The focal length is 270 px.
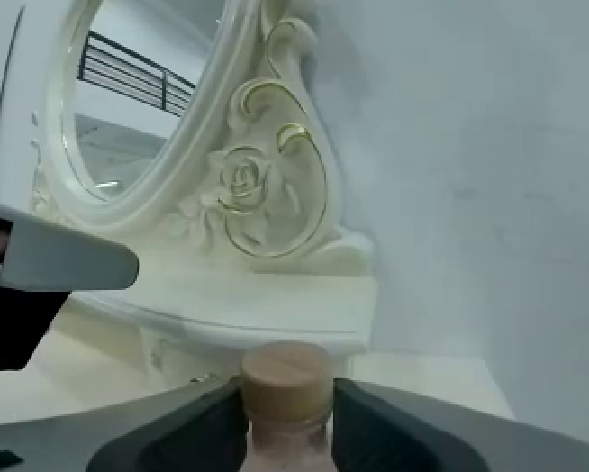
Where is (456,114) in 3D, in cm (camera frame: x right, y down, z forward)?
(15.8, -11.9, 23.2)

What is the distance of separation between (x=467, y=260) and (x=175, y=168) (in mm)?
322

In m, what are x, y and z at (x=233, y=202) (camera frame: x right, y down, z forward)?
(-0.060, -0.033, 0.263)

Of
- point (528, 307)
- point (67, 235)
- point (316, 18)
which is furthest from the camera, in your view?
point (316, 18)

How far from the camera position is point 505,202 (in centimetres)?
22.2

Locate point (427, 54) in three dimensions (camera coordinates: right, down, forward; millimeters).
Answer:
(136, -185, 234)

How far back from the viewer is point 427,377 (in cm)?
21.9

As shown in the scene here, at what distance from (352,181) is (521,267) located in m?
0.188

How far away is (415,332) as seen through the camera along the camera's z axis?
254 millimetres

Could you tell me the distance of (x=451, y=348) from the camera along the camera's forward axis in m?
0.241

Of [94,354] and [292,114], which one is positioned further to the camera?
[94,354]

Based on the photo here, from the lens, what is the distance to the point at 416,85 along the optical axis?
242 millimetres

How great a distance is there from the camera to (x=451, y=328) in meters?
0.242

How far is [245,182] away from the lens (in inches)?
10.06

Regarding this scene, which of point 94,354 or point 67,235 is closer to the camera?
point 67,235

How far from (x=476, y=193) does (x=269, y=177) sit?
7.81 inches

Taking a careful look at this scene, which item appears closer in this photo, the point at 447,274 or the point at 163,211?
the point at 447,274

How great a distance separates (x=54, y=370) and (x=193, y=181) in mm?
292

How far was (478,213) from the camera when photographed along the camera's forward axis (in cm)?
23.1

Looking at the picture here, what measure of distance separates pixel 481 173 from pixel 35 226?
322mm

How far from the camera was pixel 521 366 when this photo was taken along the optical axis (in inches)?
8.48

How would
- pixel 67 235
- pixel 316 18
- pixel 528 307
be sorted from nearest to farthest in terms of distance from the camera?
pixel 67 235 < pixel 528 307 < pixel 316 18

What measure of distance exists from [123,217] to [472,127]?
16.65 inches
